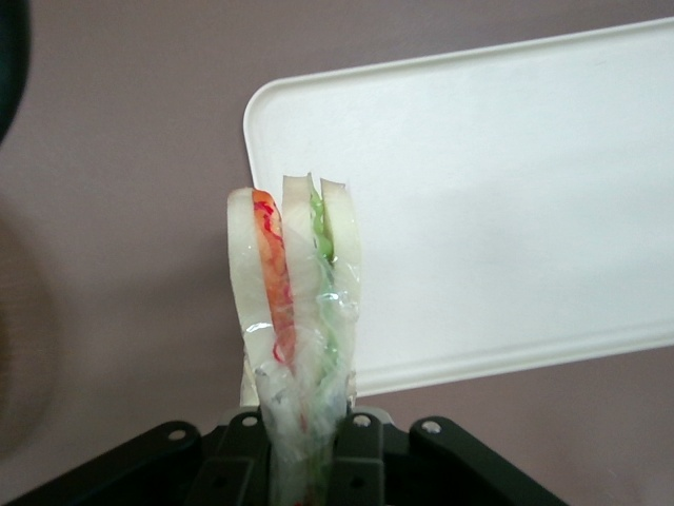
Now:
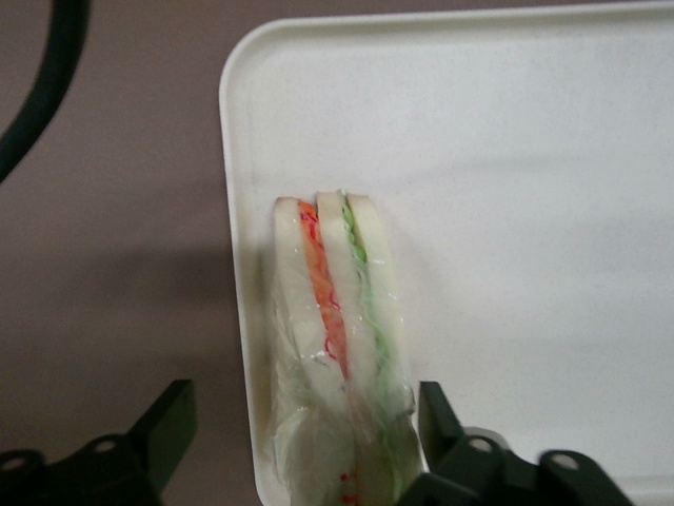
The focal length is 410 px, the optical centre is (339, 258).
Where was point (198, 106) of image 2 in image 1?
[228, 138]
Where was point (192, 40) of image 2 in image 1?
[220, 97]
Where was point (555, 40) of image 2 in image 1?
[441, 73]
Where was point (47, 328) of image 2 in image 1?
[145, 289]
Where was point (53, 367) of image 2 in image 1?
[151, 314]
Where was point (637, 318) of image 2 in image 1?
[517, 239]
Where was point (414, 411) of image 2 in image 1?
on the gripper
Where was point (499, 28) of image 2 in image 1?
[406, 70]
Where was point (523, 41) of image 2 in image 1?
[422, 76]
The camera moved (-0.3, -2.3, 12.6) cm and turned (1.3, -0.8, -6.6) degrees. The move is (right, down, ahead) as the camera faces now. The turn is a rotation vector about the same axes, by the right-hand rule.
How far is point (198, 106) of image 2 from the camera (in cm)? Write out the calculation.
Match in image 1: (228, 138)
Lens distortion: small
Corrected for the turn = (228, 138) rotated by (-1.3, 0.8, 6.6) degrees = (249, 137)
Parallax in x = 249 - 198 = 51 px
Pixels from centre = 249 - 339 = -90 px
Depth = (focal length * move right - pixels from centre * move ahead) / parallax = (410 * (-0.3) - (-90) * 12.6) / 51 = (-123 - (-1134)) / 51 = 1011 / 51 = 19.8 cm
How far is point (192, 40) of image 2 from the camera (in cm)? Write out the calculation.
Match in image 1: (220, 97)
Lens distortion: small
Corrected for the turn = (220, 97) rotated by (-1.3, 0.8, 6.6) degrees = (246, 96)
Parallax in y = 96 - 40 = 56 px
Pixels from centre = 96 - 258 = -162 px
Depth = (focal length * move down - pixels from centre * move ahead) / parallax = (410 * (-2.3) - (-162) * 12.6) / 56 = (-943 - (-2041.2)) / 56 = 1098.2 / 56 = 19.6 cm
